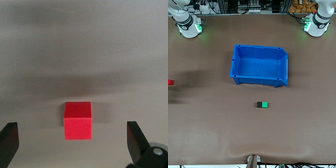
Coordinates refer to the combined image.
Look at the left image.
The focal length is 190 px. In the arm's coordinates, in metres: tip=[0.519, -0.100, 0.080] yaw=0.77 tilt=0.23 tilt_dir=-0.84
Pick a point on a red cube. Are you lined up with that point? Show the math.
Red cube: at (77, 120)
Going straight down, the gripper lands at: (76, 80)
Offset right in the picture ≈ 0.001 m
Offset up in the picture ≈ -0.040 m
Picture right, in the arm's axes = (cos(yaw), sin(yaw)) = (cos(0.77), sin(0.77)) = (0.718, 0.696)
Picture up, in the arm's axes = (-sin(yaw), cos(yaw)) = (-0.696, 0.718)
Move = offset right × picture right + offset up × picture up = 0.001 × (0.718, 0.696) + (-0.040) × (-0.696, 0.718) = (0.029, -0.028) m
Target = tip + move = (0.519, -0.100) + (0.029, -0.028) = (0.548, -0.128) m
Distance to move = √(0.029² + (-0.028)²) = 0.040 m
Lined up (within 0.02 m)? 0.040 ≥ 0.02, so no
